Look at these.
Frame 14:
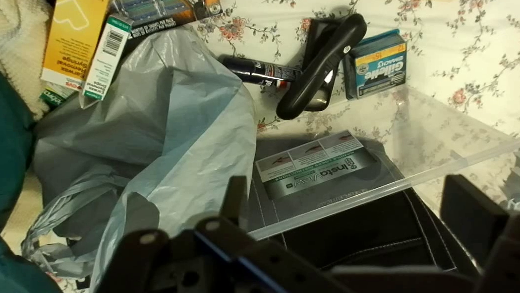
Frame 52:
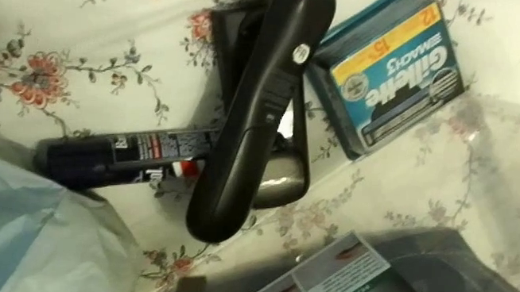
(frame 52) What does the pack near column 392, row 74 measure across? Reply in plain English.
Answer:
Probably around 0.100 metres.
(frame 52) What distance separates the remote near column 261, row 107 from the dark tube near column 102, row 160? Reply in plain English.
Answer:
Approximately 0.116 metres.
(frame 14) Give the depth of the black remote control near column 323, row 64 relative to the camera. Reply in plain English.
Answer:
0.550 metres or so.
